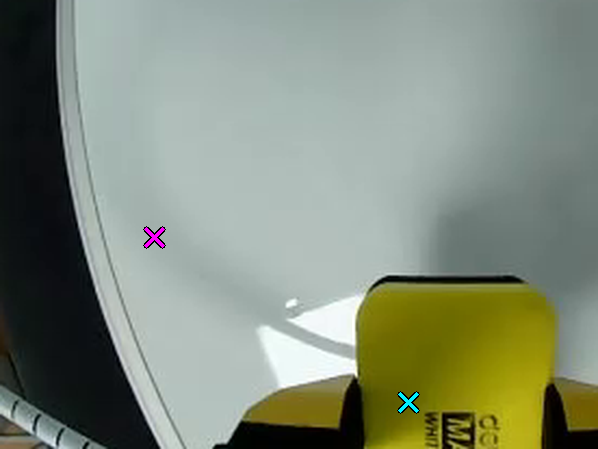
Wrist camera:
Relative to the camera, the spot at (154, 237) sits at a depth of 217 millimetres.
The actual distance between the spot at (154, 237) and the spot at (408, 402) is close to 157 millimetres.
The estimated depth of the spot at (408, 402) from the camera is 95 millimetres.
